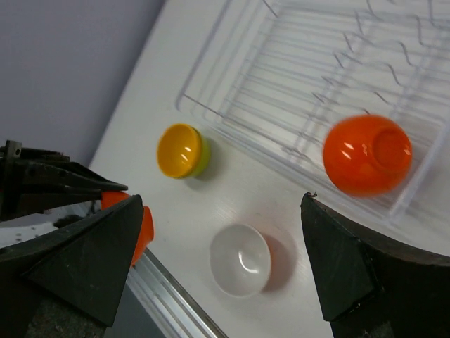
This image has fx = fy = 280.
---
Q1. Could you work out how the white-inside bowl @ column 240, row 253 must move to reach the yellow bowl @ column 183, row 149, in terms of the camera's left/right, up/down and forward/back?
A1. 0.118 metres left, 0.196 metres up and 0.092 metres forward

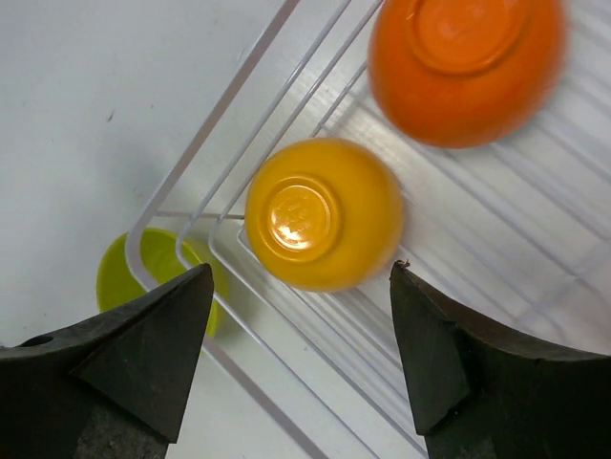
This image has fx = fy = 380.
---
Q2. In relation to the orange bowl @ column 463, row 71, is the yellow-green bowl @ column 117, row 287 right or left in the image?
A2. left

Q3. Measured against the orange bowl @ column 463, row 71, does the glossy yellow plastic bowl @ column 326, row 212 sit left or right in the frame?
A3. left

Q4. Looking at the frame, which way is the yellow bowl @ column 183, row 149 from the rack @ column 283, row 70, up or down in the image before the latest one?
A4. down

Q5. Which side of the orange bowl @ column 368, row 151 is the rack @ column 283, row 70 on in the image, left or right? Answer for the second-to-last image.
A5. left

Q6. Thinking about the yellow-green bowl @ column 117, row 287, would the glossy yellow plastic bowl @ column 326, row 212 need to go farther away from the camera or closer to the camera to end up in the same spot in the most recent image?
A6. farther

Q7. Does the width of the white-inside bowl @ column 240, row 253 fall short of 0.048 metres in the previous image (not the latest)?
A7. no

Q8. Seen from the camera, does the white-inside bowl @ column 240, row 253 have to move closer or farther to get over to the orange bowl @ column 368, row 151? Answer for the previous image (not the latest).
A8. closer

